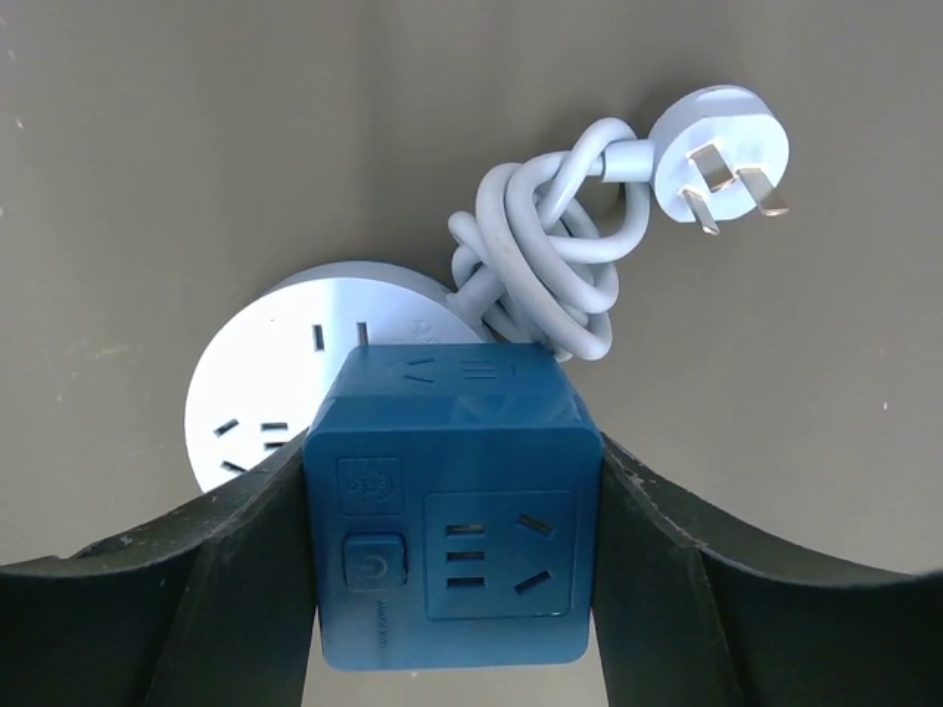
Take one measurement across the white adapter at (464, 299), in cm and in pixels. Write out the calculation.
Physical span ~ 19.2 cm
Endpoints: (184, 425), (787, 155)
Apparent span = sqrt((787 - 184)**2 + (425 - 155)**2) = 661 px
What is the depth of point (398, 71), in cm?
17.0
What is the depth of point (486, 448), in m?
0.11
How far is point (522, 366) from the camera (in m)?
0.14
